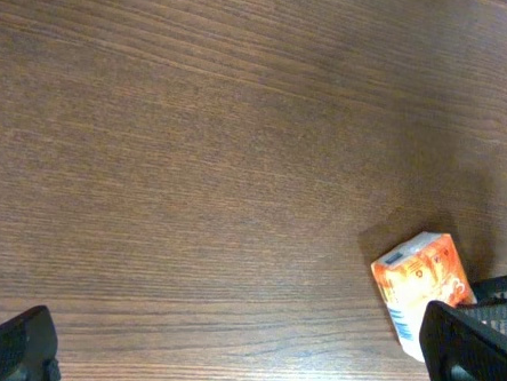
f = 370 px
To center the gripper on the orange pack, go left or right?
a: right b: left
Answer: a
How far is the orange pack in front of your fingers, counting only the direction they point?
a: 120 mm b: 204 mm
Answer: a
